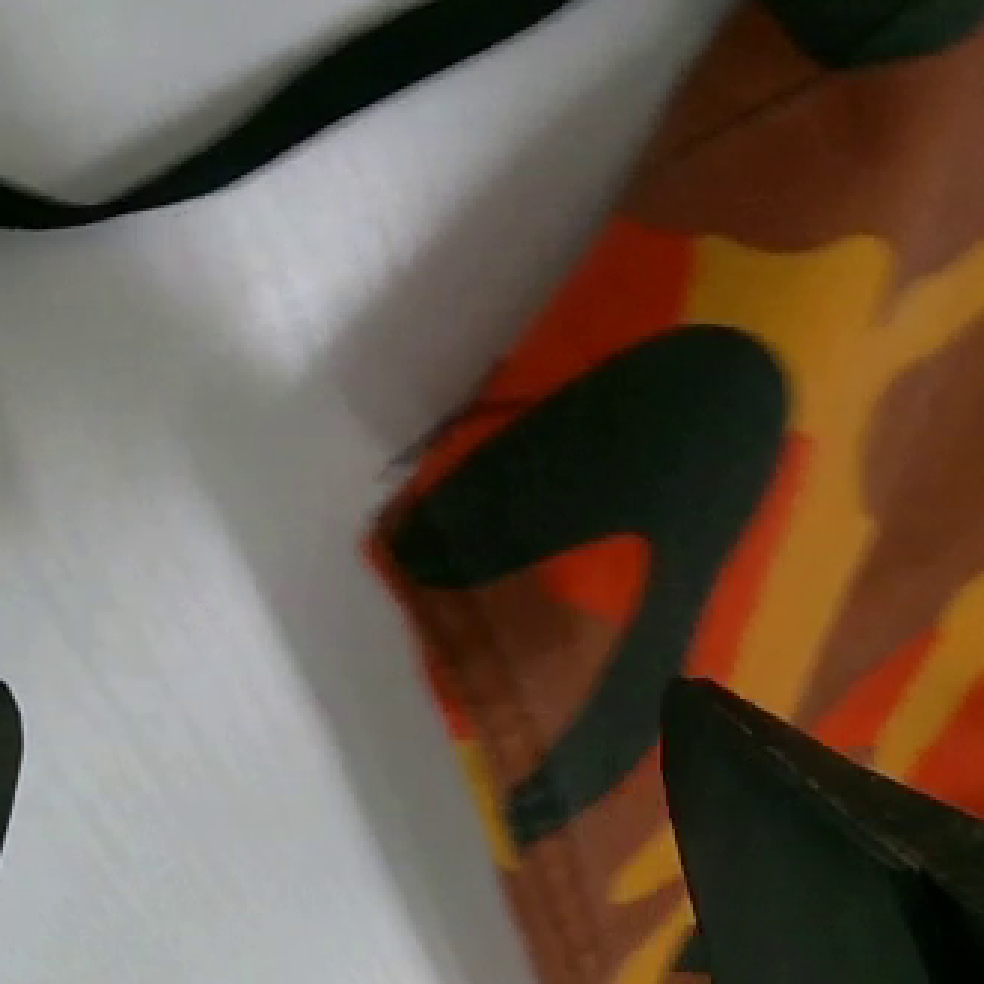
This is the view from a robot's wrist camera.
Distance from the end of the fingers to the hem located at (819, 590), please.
0.117 metres

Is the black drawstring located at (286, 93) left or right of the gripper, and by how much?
0.007 metres left

